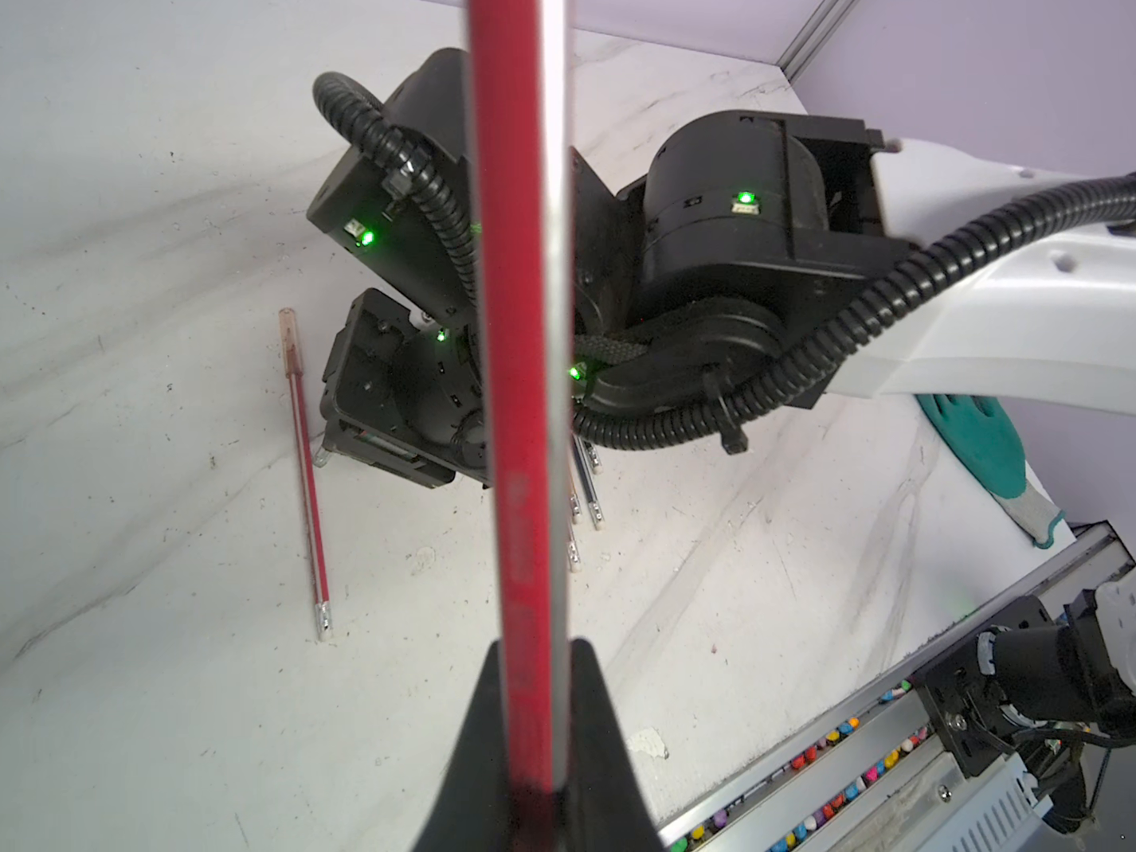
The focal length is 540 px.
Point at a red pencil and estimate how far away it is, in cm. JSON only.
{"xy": [284, 316], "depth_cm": 37.0}
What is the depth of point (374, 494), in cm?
34.1
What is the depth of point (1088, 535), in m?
0.605
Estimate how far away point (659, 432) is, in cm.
16.6
